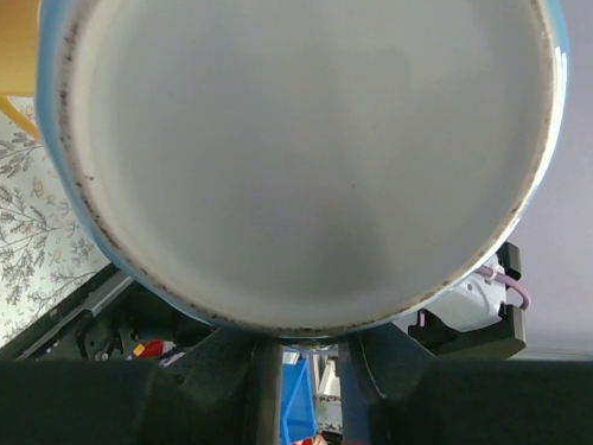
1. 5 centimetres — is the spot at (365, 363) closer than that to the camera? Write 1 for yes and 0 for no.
0
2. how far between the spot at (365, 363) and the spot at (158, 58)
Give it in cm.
5.5 centimetres
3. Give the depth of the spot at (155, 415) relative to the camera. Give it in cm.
3.7 centimetres
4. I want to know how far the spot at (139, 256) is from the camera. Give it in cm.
8.5 centimetres
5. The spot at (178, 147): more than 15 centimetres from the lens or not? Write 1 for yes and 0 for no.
0
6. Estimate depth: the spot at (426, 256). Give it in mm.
85 millimetres
